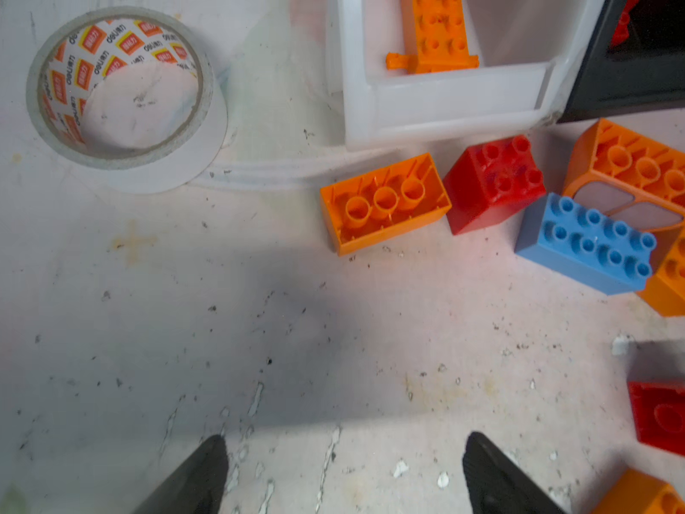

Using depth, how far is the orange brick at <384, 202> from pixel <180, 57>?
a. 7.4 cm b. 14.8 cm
b

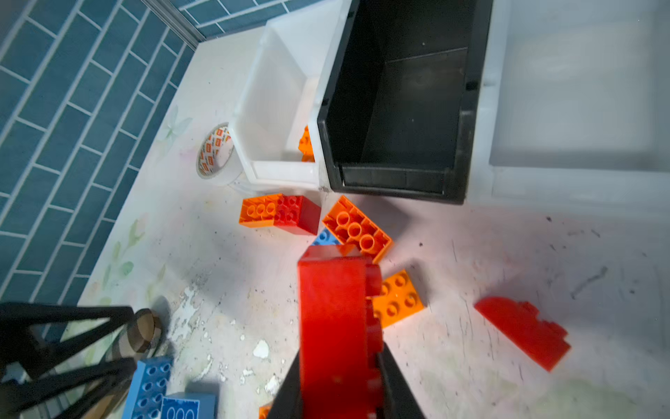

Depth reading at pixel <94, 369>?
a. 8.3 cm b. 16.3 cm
b

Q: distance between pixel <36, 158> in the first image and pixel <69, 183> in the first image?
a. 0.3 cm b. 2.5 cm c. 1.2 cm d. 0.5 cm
b

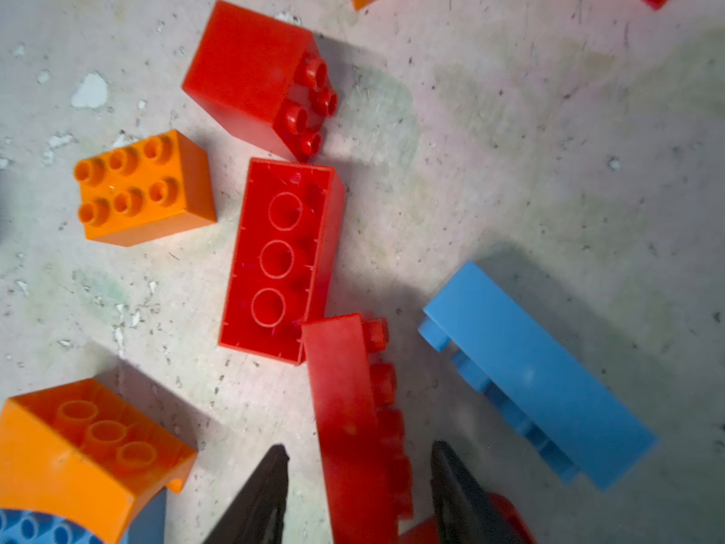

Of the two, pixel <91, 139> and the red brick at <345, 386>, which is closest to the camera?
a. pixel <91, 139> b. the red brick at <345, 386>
b

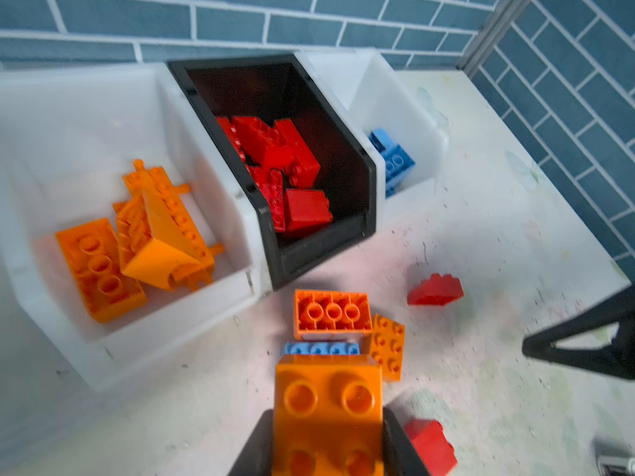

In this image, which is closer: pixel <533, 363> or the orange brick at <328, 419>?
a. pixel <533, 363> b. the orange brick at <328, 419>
b

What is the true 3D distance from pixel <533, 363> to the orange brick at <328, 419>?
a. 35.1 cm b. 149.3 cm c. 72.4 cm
a

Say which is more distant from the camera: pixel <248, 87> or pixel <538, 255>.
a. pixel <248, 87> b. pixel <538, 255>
b

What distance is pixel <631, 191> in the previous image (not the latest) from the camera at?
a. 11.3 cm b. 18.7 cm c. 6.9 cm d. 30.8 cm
a

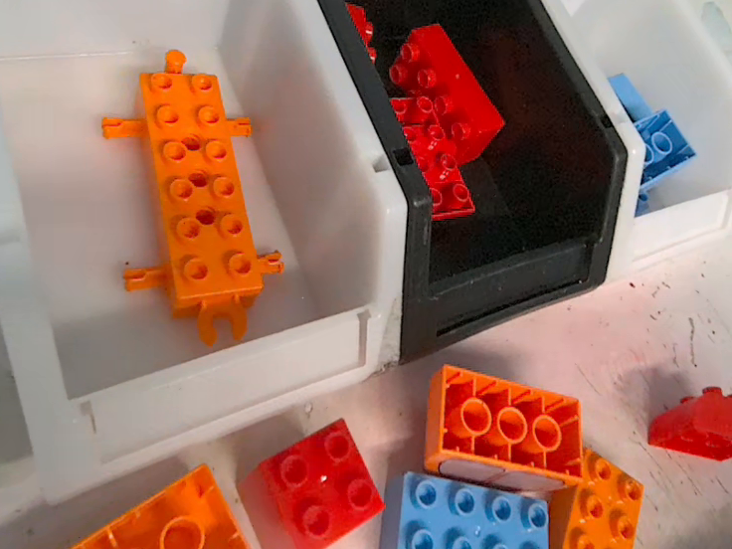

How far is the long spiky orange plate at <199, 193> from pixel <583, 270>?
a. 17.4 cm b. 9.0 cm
a

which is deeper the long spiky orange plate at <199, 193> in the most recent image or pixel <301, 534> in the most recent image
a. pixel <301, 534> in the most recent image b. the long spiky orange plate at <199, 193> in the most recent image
b

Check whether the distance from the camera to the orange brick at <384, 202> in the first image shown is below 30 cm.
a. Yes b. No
a

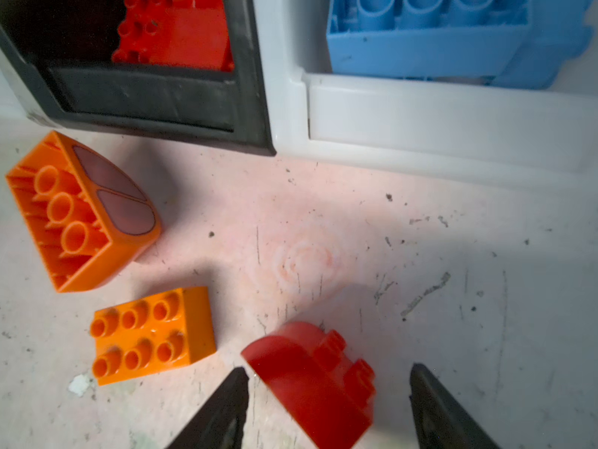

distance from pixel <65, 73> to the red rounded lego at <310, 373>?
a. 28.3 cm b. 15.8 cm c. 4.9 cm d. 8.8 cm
b

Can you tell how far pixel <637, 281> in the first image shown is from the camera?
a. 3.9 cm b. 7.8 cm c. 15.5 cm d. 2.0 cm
c

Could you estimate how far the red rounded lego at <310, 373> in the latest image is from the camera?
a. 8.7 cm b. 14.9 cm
a

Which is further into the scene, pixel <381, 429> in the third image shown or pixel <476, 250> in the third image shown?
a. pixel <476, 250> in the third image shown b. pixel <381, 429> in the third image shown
a

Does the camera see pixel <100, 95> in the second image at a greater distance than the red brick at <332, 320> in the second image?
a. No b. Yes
b

